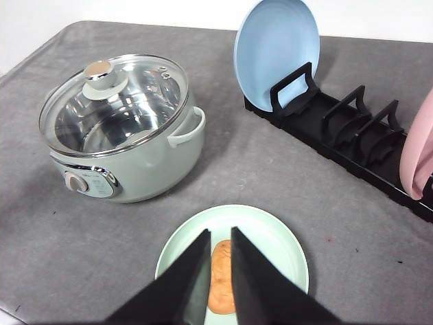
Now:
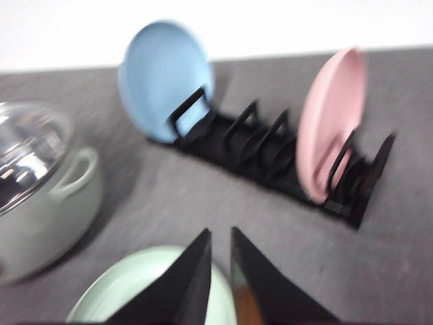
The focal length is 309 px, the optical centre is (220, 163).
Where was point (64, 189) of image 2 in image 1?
[177, 138]
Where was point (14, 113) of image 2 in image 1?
[143, 64]
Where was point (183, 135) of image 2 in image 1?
[281, 106]
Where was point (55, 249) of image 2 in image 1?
[161, 185]
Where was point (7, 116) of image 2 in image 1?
[136, 65]
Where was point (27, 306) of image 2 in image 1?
[132, 226]
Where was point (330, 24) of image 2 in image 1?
out of view
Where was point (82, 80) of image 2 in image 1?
[191, 40]
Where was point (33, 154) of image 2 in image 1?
[151, 101]
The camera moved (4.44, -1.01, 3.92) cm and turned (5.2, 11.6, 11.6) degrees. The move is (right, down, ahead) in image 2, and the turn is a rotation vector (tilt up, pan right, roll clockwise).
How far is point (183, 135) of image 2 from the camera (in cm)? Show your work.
In image 1: (281, 106)
Lens distortion: small
With the camera's turn undone = (281, 106) rotated by (-5.2, -11.6, -11.6) degrees = (208, 131)
Shift in x = 208 - 183 = 25 px
Pixels from centre = 208 - 220 = -12 px
Depth = (focal length × move right - pixels from centre × move ahead) / shift = (309 × 4.44 - (-12) × 3.92) / 25 = (1371.96 - (-47.04)) / 25 = 1419 / 25 = 56.8 cm
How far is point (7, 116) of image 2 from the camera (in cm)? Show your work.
In image 1: (136, 65)
Lens distortion: small
With the camera's turn undone = (136, 65) rotated by (-5.2, -11.6, -11.6) degrees = (50, 114)
Shift in x = 50 - 7 = 43 px
Pixels from centre = 50 - 220 = -170 px
Depth = (focal length × move right - pixels from centre × move ahead) / shift = (309 × 4.44 - (-170) × 3.92) / 43 = (1371.96 - (-666.4)) / 43 = 2038.36 / 43 = 47.4 cm
